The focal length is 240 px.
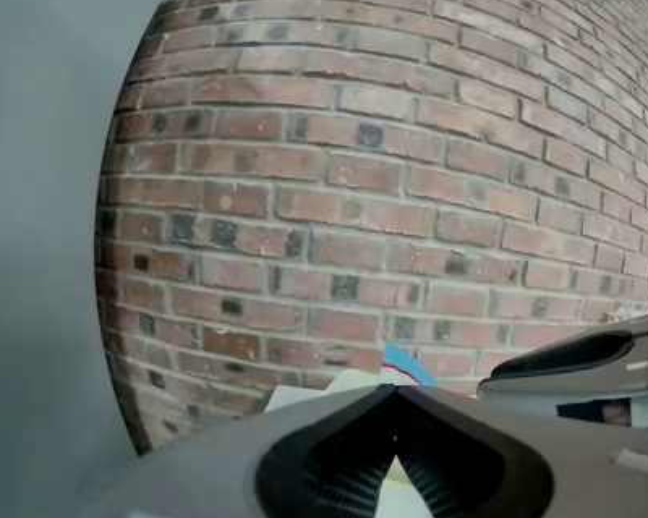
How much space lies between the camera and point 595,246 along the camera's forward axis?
290 millimetres

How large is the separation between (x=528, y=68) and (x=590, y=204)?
0.944 feet

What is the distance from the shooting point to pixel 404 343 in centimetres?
35.9

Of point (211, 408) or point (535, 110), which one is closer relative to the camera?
point (535, 110)

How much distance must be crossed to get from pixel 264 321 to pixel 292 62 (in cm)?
40.4

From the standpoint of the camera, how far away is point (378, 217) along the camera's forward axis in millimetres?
343

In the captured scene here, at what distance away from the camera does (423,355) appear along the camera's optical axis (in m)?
0.357

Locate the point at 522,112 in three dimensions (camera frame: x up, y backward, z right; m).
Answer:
(0.260, -0.290, 0.317)

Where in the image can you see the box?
(334, 387)

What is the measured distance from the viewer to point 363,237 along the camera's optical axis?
1.146 feet

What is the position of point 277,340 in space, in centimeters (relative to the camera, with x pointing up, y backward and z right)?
(-12.8, -38.4, -7.6)

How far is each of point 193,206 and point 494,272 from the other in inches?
19.26

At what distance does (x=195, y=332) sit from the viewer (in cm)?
40.2

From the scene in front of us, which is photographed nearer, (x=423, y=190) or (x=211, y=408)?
(x=423, y=190)

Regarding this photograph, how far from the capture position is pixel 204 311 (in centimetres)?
39.4

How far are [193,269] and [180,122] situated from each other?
0.782 ft

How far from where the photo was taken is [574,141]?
27.7cm

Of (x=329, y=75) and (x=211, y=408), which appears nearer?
(x=329, y=75)
